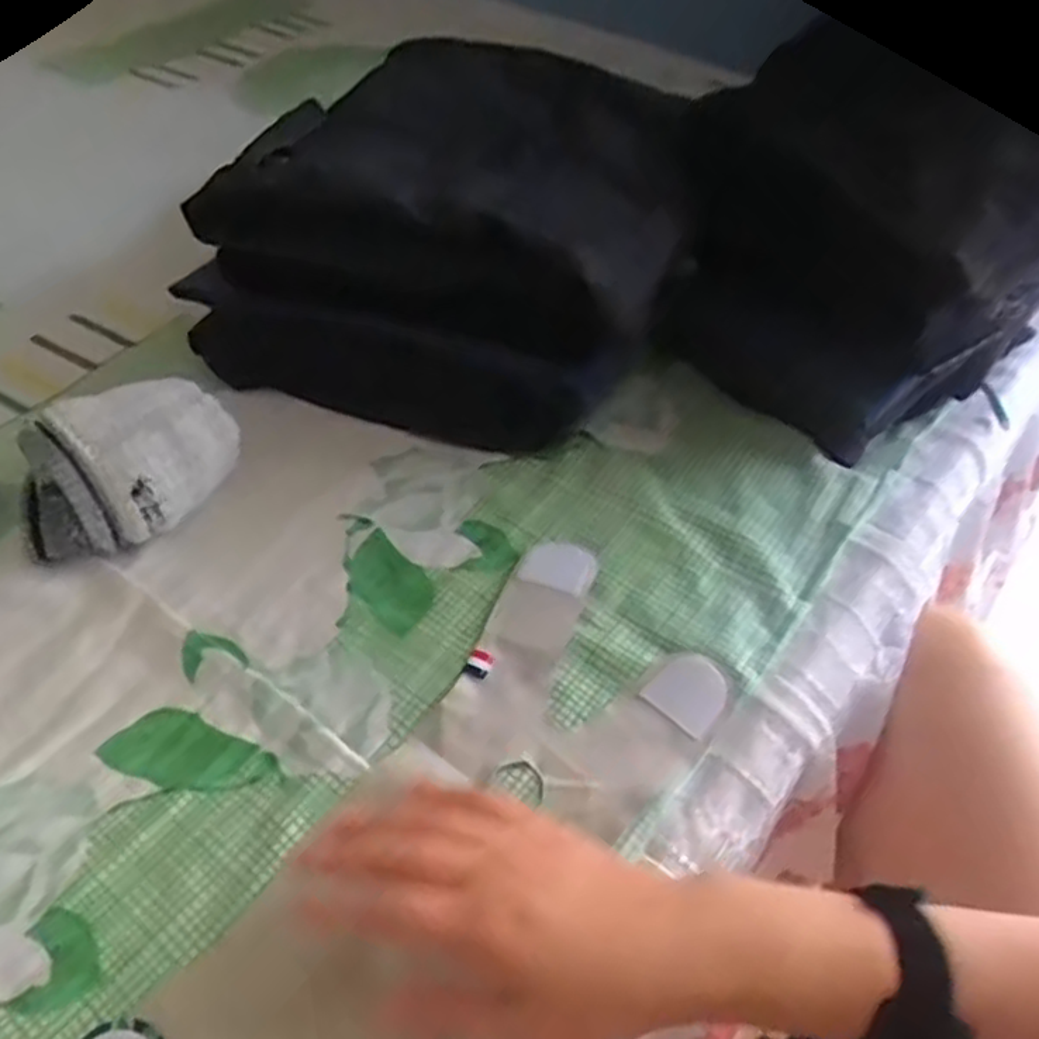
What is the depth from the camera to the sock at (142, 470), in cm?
54.4
